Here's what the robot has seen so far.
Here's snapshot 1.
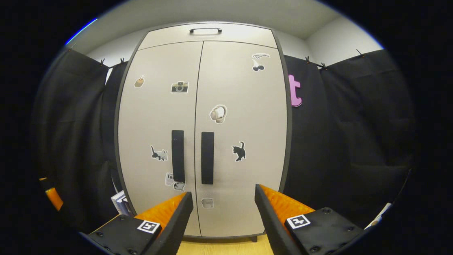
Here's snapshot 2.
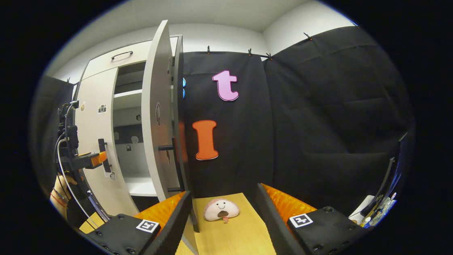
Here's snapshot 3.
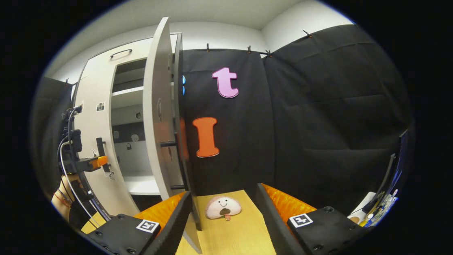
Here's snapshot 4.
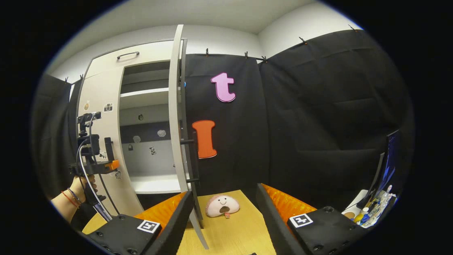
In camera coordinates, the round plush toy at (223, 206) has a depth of 63.8 centimeters.
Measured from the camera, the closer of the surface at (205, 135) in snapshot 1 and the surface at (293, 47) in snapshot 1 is the surface at (205, 135) in snapshot 1.
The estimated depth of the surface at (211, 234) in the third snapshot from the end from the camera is 25.9 centimeters.
